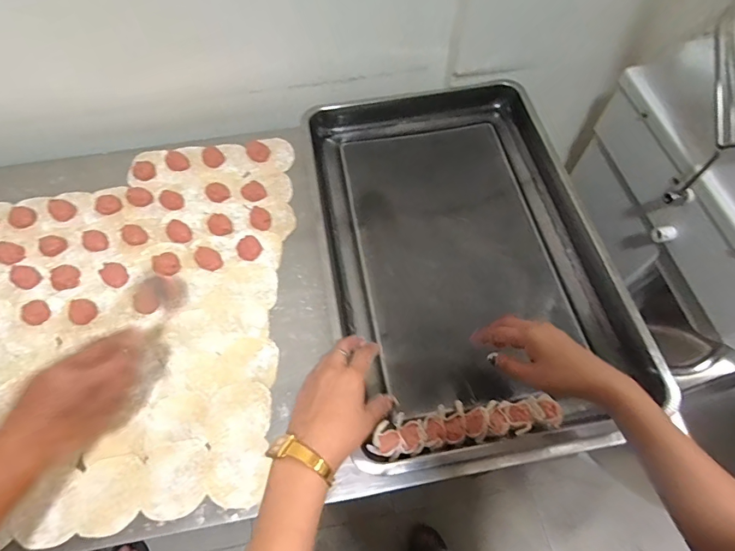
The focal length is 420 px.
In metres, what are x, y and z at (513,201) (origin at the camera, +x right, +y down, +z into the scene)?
(0.235, -0.119, 0.673)

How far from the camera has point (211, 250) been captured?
0.626 m

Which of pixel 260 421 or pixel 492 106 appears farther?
pixel 492 106

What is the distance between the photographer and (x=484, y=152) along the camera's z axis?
706 millimetres

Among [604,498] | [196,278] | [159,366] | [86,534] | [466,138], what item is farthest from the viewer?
[604,498]

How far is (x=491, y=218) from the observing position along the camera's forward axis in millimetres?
667

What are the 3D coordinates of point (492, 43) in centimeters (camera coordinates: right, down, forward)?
(21.8, -40.6, 73.0)

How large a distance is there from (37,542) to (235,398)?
0.823 feet

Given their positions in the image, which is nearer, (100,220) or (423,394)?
(423,394)

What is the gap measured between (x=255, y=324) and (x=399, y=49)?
527 millimetres

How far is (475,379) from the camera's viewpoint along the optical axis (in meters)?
0.546

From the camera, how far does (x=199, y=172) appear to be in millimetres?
707

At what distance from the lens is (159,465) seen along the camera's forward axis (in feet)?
1.618

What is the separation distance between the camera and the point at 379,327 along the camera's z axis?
0.577 metres

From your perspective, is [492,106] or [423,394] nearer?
[423,394]

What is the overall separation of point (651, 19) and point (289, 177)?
2.388ft

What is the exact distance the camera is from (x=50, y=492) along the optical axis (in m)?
0.481

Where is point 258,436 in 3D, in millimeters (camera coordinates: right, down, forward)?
(-132, 196, 508)

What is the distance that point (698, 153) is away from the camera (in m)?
0.581

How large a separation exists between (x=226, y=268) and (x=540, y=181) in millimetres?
510

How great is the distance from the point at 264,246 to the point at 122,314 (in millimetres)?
217

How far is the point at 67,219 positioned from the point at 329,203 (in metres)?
0.410

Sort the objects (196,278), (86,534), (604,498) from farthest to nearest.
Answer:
1. (604,498)
2. (196,278)
3. (86,534)
